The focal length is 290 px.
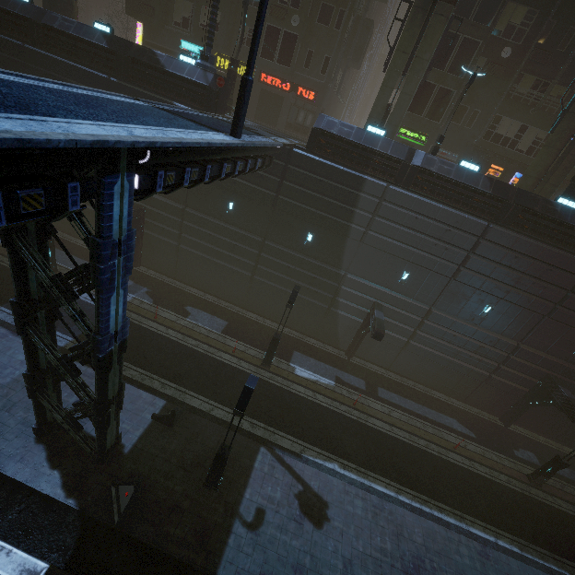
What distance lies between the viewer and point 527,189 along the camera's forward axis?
1904 centimetres

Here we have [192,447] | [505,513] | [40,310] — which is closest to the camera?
[40,310]

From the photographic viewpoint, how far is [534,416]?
69.3 ft

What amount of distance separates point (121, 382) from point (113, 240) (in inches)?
227

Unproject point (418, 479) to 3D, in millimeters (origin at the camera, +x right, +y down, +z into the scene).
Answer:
(6843, 10025, 15287)

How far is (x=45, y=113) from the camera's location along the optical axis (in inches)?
199

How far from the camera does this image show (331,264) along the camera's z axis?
19839 mm

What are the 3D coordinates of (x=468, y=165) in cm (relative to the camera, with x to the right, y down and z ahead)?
(1060, -713, 1737)

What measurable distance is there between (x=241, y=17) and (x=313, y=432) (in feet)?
104

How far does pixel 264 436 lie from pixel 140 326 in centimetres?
992

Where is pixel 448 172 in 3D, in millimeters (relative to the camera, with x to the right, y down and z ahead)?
(8988, -6399, 16579)

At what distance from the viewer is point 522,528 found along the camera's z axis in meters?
14.8

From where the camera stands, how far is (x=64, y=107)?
5.98 m

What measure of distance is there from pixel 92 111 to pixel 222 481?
13417mm

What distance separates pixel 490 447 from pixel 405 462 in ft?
24.0

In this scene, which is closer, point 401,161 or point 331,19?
point 401,161

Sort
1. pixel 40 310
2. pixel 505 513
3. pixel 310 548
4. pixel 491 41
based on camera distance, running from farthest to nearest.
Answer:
pixel 491 41 > pixel 505 513 > pixel 310 548 > pixel 40 310

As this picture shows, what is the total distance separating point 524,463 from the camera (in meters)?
18.7

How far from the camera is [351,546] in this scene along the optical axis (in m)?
11.8

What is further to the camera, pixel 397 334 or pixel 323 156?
pixel 397 334

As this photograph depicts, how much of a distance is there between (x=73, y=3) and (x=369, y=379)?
3381cm

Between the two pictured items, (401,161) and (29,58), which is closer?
(401,161)

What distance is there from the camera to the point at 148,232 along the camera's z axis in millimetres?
21932
